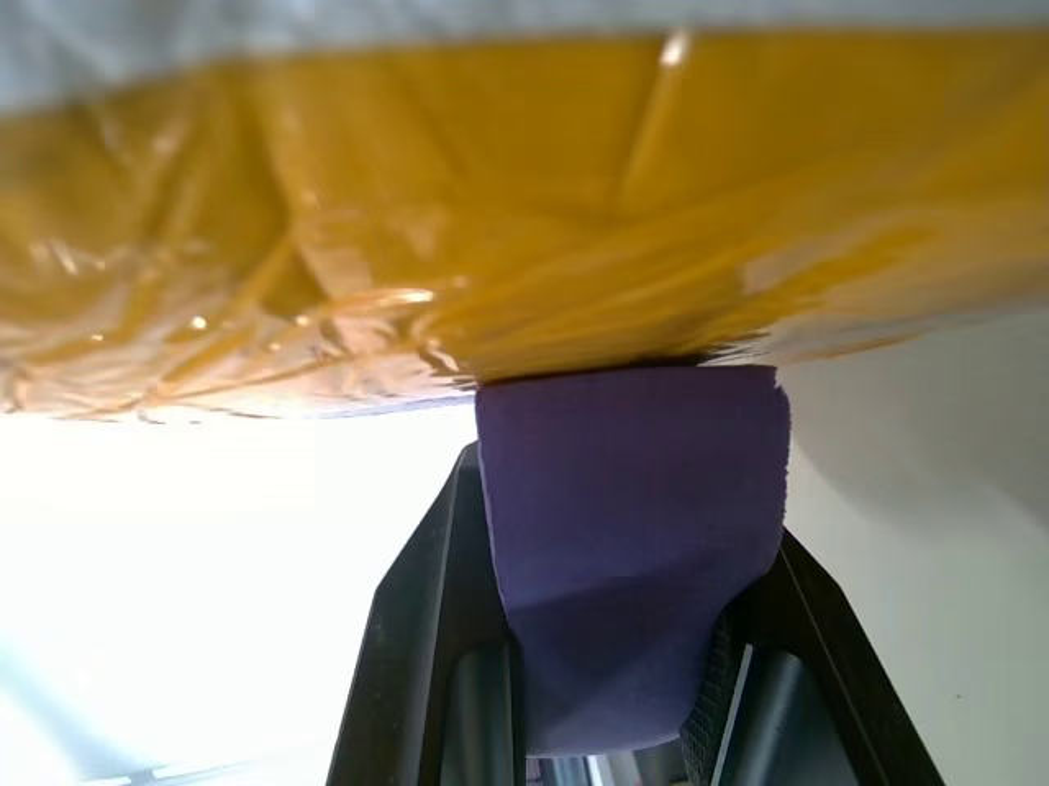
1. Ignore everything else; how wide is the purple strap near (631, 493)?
28 millimetres
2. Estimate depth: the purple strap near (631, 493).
61 millimetres
